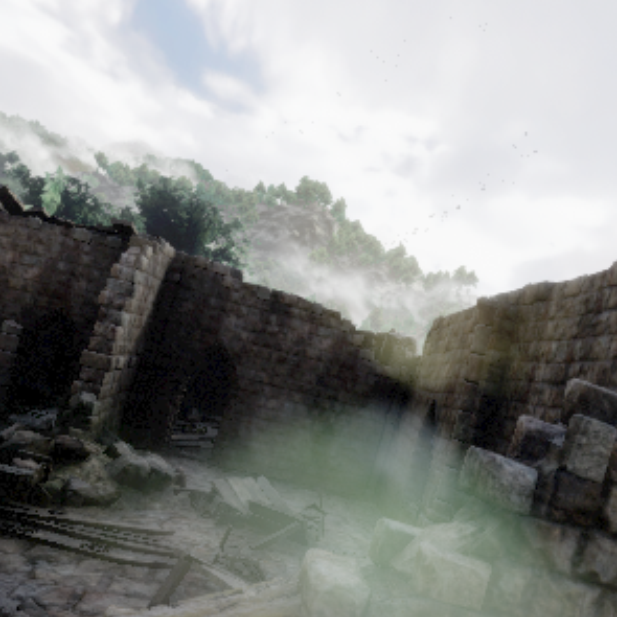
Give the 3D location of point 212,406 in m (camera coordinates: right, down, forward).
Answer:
(-4.54, 5.01, 33.58)

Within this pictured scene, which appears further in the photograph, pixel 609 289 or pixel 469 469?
pixel 609 289

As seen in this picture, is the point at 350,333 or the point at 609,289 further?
the point at 350,333

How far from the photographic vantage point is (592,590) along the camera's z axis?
480cm

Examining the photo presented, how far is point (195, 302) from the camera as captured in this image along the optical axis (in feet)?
80.1

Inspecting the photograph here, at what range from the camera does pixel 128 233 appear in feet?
81.4

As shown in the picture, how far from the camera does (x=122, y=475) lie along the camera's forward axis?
16.1 meters

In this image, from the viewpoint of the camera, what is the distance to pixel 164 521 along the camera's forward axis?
48.8ft

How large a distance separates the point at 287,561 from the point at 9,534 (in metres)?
5.16

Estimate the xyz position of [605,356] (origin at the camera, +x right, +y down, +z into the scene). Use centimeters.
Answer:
(464, 76, 987)

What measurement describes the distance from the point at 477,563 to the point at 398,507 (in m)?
16.0

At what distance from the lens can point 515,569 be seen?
4800 mm

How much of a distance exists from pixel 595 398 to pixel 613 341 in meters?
4.89

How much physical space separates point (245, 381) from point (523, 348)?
12.8 meters

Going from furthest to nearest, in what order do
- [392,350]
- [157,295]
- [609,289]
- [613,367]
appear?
[392,350]
[157,295]
[609,289]
[613,367]

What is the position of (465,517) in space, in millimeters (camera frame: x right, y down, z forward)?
(1335, 1781, 5369)

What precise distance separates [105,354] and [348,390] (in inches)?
351

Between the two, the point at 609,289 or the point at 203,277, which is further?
the point at 203,277

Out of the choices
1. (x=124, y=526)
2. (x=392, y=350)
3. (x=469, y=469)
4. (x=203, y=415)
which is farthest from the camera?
(x=203, y=415)

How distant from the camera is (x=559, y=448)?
5065 millimetres

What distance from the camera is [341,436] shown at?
24298mm

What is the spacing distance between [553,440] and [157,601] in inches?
247

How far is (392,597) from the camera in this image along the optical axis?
15.7ft
